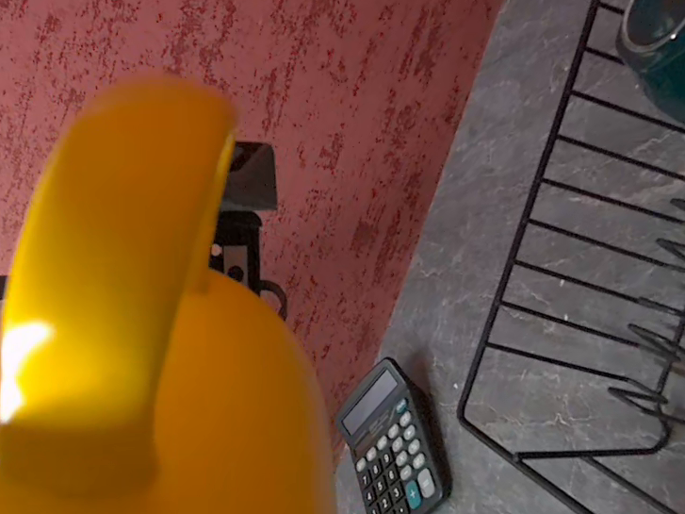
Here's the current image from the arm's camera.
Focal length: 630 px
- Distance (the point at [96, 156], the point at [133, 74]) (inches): 24.8
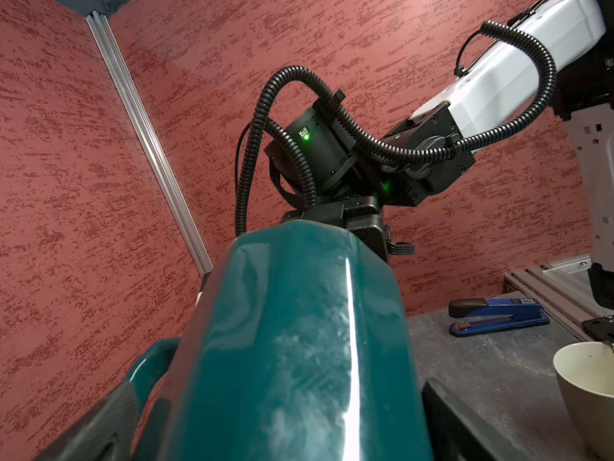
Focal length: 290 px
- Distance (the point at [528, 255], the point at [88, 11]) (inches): 47.0
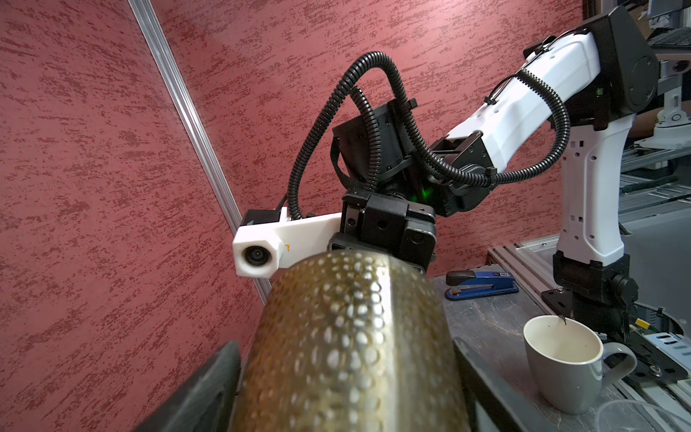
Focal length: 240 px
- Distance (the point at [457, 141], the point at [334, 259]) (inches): 9.4
